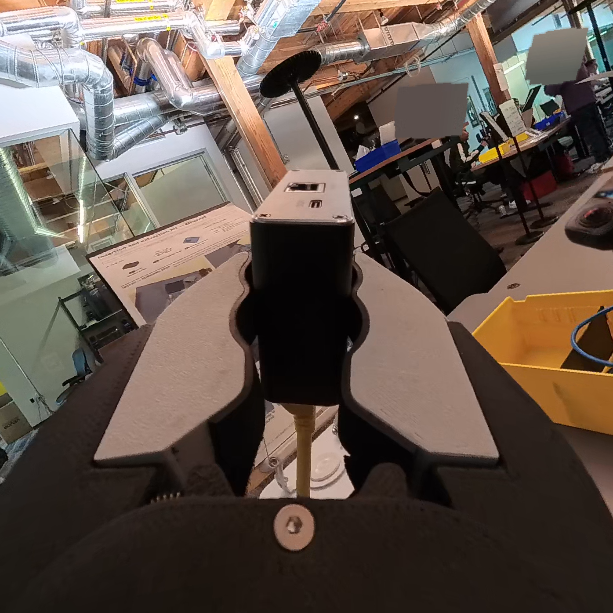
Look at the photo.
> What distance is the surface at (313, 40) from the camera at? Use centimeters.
Roughly 452.1 cm.
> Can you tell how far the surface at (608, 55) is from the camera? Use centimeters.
That's 472.2 cm.
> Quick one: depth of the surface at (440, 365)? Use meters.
Around 0.082 m.
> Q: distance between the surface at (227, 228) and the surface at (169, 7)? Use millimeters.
About 3091 mm apart.
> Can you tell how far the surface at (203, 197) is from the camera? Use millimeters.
Somewhere near 4336 mm.
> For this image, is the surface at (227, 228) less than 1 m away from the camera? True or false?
True
